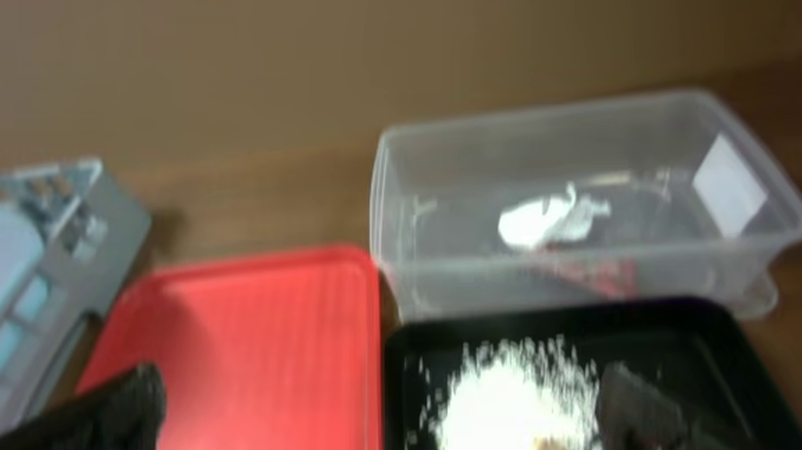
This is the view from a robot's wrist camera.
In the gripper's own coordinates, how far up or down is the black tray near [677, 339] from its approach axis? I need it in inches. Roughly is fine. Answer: Shift 7 inches down.
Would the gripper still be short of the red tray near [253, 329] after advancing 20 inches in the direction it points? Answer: no
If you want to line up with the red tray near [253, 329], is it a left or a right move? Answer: From what I can see, left.
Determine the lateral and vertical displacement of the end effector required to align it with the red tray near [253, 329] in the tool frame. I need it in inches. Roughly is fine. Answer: Go 5 inches to the left and 9 inches down.
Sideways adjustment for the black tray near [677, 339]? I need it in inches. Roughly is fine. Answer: Roughly 10 inches to the right.
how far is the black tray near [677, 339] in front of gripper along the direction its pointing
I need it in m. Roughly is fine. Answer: Still 0.22 metres.
